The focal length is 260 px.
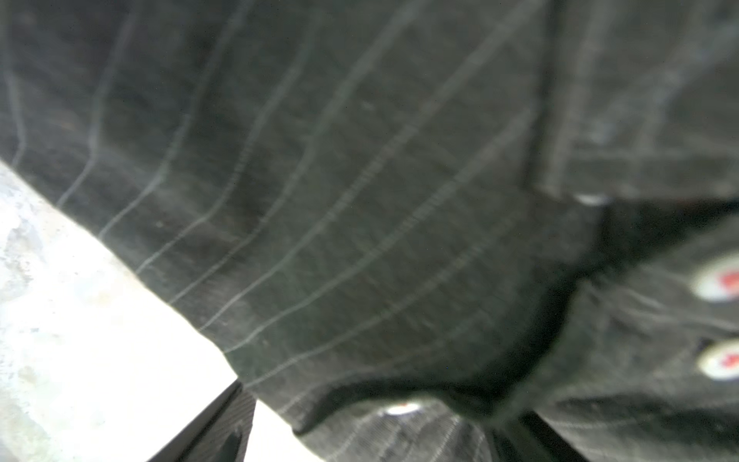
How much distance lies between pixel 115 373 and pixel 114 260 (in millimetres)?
70

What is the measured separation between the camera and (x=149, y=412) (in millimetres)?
143

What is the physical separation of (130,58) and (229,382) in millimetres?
125

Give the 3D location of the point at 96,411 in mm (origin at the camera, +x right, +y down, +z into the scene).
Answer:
(-153, 93, 147)

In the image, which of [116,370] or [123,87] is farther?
[116,370]

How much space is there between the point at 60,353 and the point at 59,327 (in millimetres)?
19

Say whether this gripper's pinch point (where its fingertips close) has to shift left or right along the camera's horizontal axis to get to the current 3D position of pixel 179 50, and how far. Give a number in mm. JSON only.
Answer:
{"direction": "left", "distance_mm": 37}

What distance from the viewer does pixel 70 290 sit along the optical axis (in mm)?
111

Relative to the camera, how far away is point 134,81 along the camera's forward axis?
5.5 centimetres

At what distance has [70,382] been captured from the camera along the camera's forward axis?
0.454 ft

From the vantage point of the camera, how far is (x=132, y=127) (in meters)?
0.058

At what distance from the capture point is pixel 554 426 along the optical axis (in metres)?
0.080

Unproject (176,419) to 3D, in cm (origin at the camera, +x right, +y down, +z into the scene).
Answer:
(-10.4, 9.4, 14.3)

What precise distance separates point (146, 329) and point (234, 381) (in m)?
0.063

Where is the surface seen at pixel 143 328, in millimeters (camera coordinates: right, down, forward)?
(-100, 39, 116)

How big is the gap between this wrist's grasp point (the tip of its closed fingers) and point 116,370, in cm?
13.0

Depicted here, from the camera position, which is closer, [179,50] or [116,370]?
[179,50]

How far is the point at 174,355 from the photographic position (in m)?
0.122

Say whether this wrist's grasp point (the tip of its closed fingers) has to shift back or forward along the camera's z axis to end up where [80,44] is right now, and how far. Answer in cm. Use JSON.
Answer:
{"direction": "back", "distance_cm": 4.1}

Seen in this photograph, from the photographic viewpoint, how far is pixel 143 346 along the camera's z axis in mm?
121

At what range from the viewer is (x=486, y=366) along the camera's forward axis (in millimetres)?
74

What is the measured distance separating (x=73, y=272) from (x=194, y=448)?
9.8 cm

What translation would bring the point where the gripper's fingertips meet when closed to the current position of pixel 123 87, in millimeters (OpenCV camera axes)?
(-51, -81, -38)
